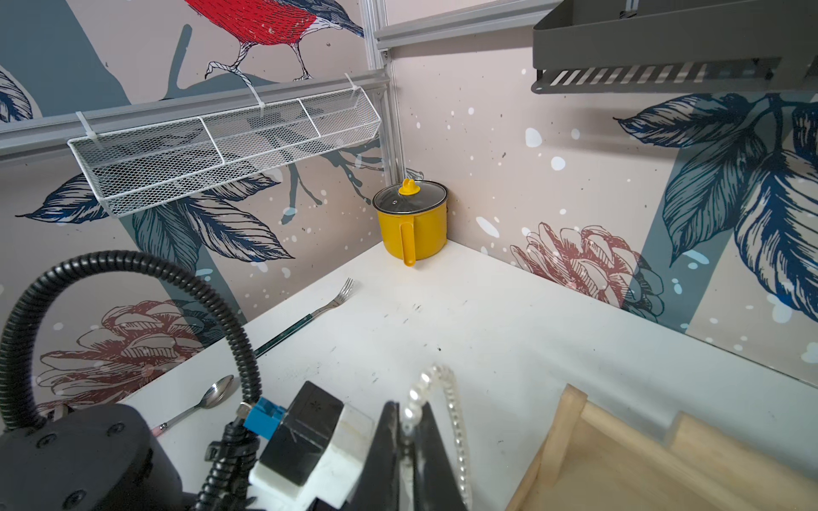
1. Can the hand, opened 2.9 inches, get around the yellow pot?
No.
2. What's the distance from my viewpoint to the fork? In inches, please.
23.0 inches.
